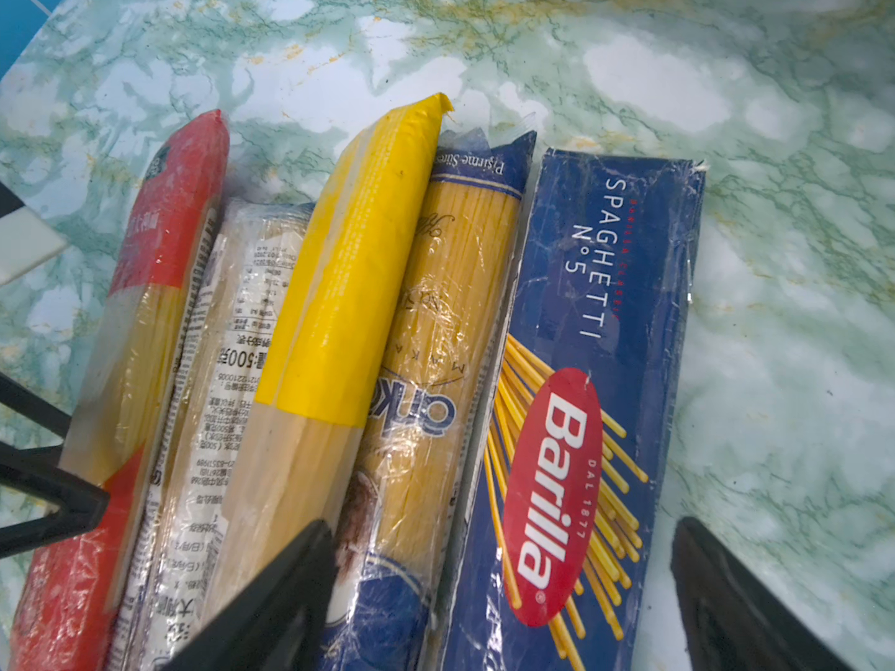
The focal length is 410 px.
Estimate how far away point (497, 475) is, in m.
0.161
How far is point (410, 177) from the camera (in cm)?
19.2
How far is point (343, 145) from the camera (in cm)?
27.1
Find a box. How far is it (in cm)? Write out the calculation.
Location: (581, 393)
Edge pixels: (487, 409), (668, 441)
Apparent size = √((668 - 487)² + (441 - 409)²) = 184 px
Real size ≈ 7.1 cm
Distance from the camera = focal length · real size / apparent size = 410 · 7.1 / 184 = 15.8 cm
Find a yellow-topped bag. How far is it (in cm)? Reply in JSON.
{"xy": [349, 277], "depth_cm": 17.6}
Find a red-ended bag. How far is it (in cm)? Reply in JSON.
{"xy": [162, 250], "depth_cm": 22.5}
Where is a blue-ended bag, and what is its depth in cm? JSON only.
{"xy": [453, 301], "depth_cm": 19.1}
